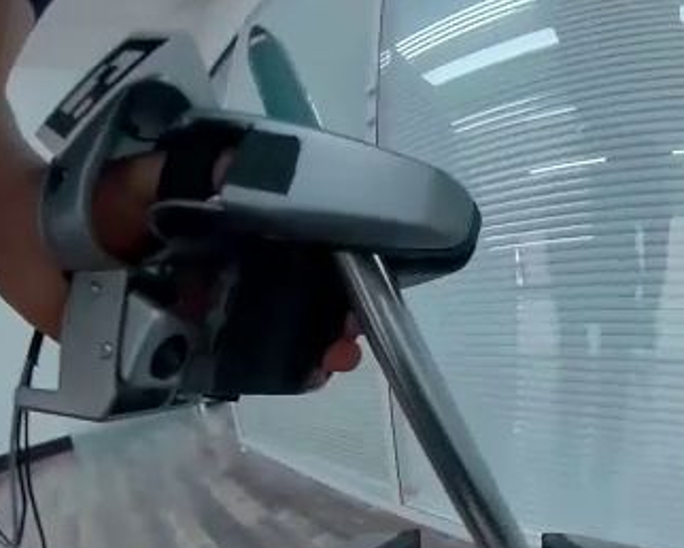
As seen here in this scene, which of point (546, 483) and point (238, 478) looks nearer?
point (546, 483)

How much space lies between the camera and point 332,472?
3.151ft

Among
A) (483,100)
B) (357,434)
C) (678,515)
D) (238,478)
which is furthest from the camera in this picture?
(238,478)

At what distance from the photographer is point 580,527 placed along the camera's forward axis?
37.1 centimetres

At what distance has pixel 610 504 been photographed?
0.337 m

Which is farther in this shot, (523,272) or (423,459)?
(423,459)

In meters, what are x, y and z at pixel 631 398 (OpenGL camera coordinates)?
(0.468, -0.183, -0.352)

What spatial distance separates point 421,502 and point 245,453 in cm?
95.1

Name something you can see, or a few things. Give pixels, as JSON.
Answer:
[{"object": "metal shaft", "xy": [449, 466]}]

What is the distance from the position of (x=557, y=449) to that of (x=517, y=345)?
0.742 feet

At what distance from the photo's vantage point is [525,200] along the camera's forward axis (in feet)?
1.777

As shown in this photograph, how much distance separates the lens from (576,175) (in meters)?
0.470

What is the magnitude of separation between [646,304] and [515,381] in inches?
11.29

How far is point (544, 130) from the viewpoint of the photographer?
0.522 metres

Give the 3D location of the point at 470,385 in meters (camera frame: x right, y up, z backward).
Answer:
(0.260, -0.228, -0.603)

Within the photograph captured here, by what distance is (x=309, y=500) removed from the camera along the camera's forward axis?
87.2cm

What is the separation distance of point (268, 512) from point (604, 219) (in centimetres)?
113.2

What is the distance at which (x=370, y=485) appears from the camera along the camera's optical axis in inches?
32.35
